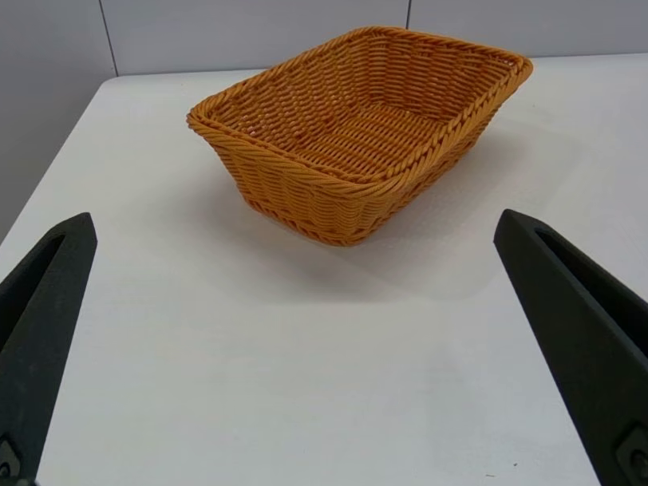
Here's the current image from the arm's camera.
**Could you check if the orange-tan basket @ [358, 126] is closer to the camera than 20 cm? Write 1 for yes and 0 for no.**
0

**Range to the spot at [481, 240]? No need to be exact. Tell me briefly.**
Roughly 45 cm from the viewpoint.

**I'd like the distance from the camera to the spot at [608, 72]. No need to be exact. Answer in a sentence.**
It's about 72 cm away.

**The orange-tan basket @ [358, 126] is how far from the spot at [468, 77]? No need to be exact. Tell me briefly.**
Looks like 12 cm.

**Where along the depth axis is the spot at [468, 77], counting from the camera? No need to be exact. Answer in a sentence.**
I'd estimate 54 cm.

**For the spot at [446, 4] and the spot at [330, 153], whose distance to the camera is larger? Tell me briefly.**
Probably the spot at [446, 4].

